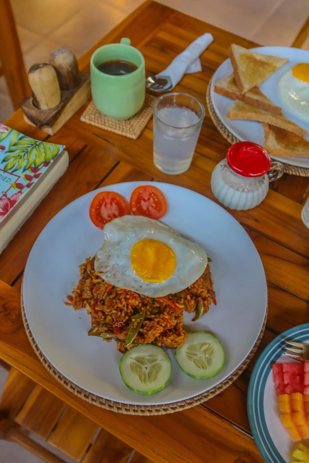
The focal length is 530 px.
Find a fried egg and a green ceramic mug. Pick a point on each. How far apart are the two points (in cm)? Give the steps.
Fried egg: pixel (148, 257), depth ≈ 57.7 cm
Green ceramic mug: pixel (118, 86), depth ≈ 65.8 cm
Difference in the image plane ≈ 21.1 cm
Depth difference = 65.8 - 57.7 = 8.1 cm
Distance = sqrt(difference in the image plane^2 + depth difference^2) = sqrt(21.1^2 + 8.1^2) = 22.6 cm
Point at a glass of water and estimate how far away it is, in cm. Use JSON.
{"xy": [175, 131], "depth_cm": 63.5}
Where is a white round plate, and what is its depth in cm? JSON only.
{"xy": [106, 356], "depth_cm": 54.4}
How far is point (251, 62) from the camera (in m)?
0.75
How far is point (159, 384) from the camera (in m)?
0.52
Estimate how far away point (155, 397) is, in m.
0.51
